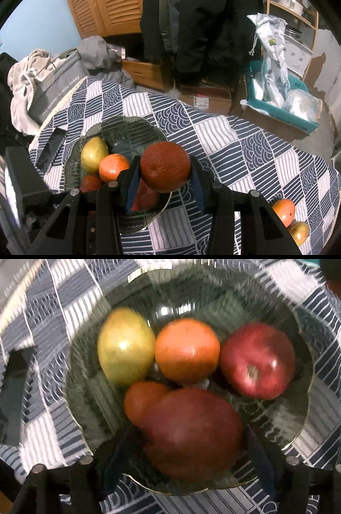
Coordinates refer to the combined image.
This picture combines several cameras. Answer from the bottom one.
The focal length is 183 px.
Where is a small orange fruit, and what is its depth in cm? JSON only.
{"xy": [142, 400], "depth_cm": 14.8}
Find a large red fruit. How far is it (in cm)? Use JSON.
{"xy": [192, 436], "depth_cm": 9.8}
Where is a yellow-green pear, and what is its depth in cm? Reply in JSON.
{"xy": [124, 345], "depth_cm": 15.5}
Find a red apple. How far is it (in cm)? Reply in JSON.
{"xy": [258, 360], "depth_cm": 13.7}
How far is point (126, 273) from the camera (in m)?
0.237
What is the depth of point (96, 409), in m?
0.183
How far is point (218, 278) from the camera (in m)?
0.209
